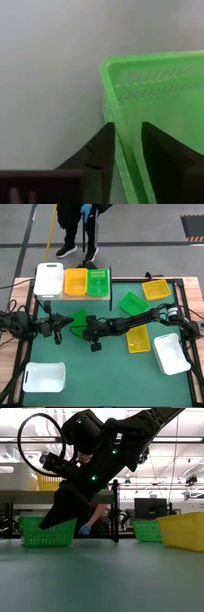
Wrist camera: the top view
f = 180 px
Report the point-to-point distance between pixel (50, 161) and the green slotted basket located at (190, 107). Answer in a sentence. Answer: Between pixel (50, 161) and the green slotted basket located at (190, 107), the distance is 12.8 cm.
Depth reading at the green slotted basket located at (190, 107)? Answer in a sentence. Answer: The green slotted basket located at (190, 107) is at a depth of 16.7 cm.
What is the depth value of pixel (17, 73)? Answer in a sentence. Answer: The distance between the lens and pixel (17, 73) is 14.2 cm.
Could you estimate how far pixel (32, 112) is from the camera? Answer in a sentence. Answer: Pixel (32, 112) appears at a camera distance of 13.4 cm.
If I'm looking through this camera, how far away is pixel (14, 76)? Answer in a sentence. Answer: The camera's distance to pixel (14, 76) comes out to 14.0 cm.
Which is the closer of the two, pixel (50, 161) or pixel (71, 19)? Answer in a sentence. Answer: From the camera's viewpoint, the closer of pixel (50, 161) and pixel (71, 19) is pixel (50, 161).
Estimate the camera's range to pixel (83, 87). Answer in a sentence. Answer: The estimated depth of pixel (83, 87) from the camera is 15.1 cm.
